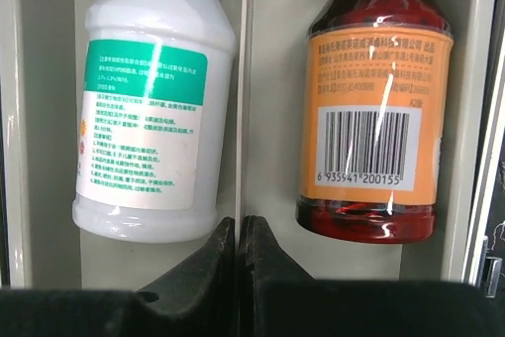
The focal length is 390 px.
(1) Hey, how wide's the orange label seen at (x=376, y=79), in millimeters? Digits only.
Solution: 48
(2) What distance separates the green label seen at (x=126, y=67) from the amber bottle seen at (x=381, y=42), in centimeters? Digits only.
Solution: 8
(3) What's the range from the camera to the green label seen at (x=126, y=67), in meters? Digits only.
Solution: 0.13
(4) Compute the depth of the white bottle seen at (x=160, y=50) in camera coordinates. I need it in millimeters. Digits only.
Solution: 128
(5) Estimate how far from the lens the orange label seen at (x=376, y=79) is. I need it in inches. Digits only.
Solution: 5
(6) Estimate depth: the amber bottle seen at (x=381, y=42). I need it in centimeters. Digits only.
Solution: 13
